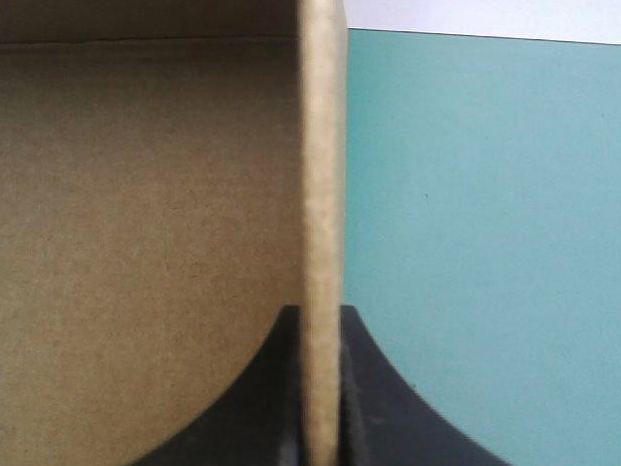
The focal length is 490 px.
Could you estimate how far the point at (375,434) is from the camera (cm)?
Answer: 7.1
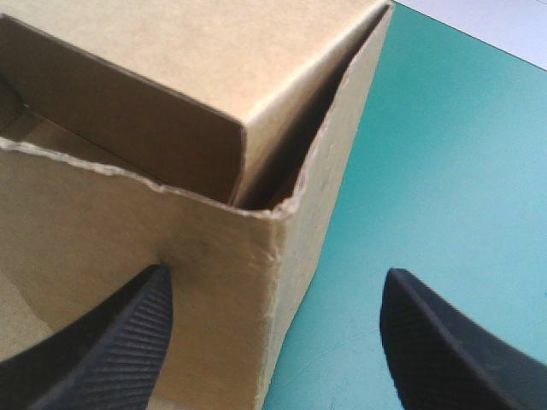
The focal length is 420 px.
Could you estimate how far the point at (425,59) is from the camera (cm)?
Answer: 41.7
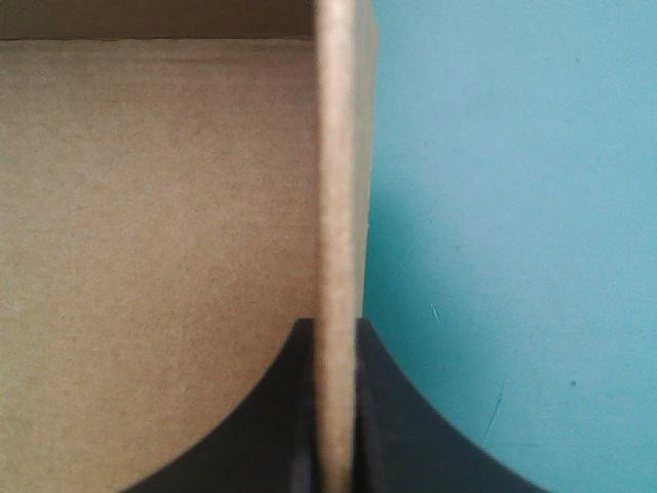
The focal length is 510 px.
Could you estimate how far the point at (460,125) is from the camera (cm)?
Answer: 28.9
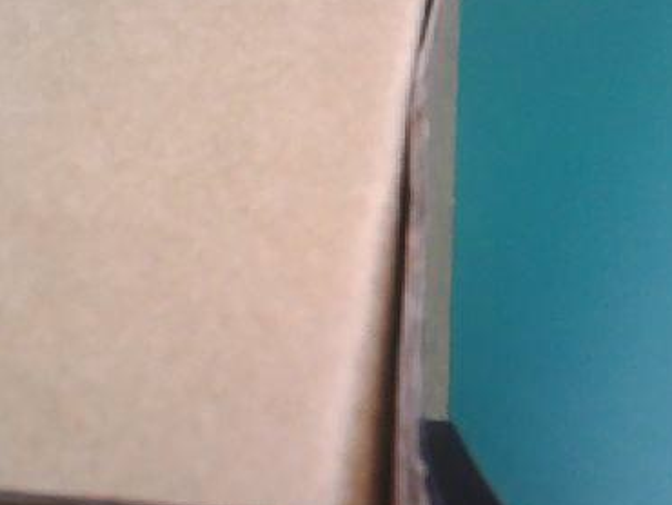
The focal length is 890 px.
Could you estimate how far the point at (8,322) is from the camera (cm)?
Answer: 8.5
